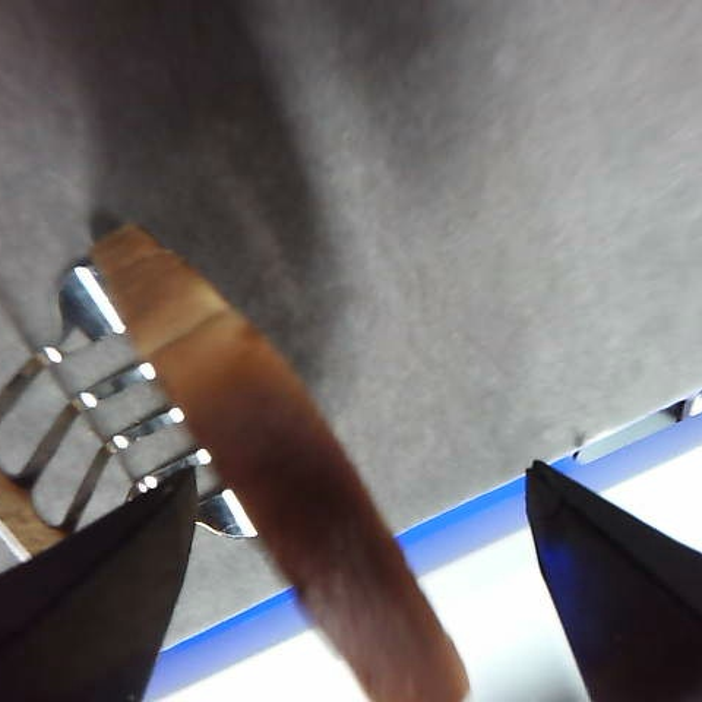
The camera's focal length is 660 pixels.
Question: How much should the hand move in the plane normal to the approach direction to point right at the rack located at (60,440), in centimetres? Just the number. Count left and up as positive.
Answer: (+10.2, -3.5)

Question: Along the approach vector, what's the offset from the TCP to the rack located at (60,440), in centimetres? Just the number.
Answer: 8.5

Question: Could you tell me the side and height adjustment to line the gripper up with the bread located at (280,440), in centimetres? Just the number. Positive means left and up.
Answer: (+1.3, +2.2)

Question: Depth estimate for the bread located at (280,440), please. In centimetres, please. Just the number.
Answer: 10.4

